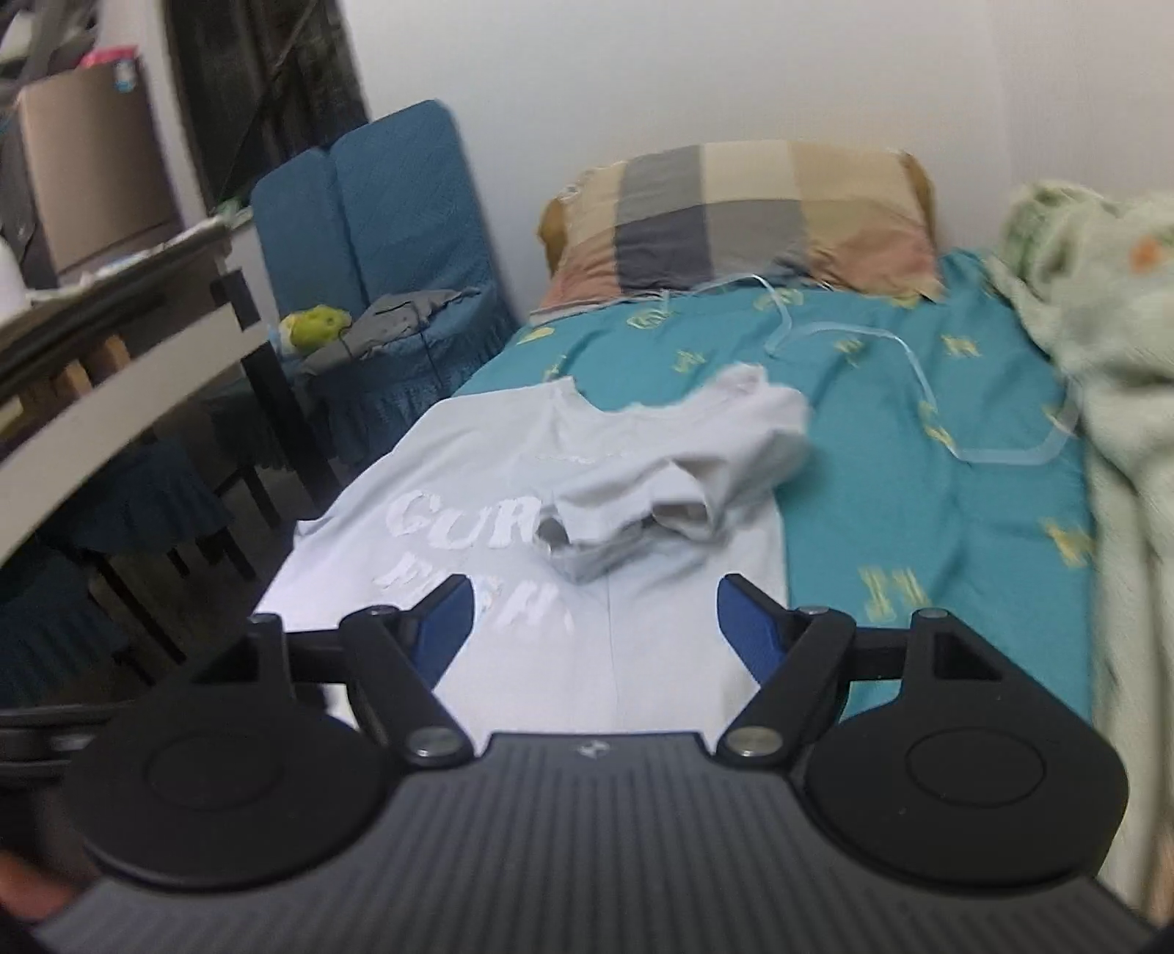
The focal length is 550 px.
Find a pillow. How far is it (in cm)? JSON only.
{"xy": [687, 216], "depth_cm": 91.3}
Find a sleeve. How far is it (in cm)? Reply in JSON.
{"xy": [679, 485], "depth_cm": 35.0}
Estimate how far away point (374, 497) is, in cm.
51.6
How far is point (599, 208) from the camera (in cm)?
99.9
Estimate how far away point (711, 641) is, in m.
0.288
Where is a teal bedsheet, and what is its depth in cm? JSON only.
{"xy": [890, 528], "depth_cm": 36.4}
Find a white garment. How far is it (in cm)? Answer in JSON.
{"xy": [625, 650], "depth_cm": 30.5}
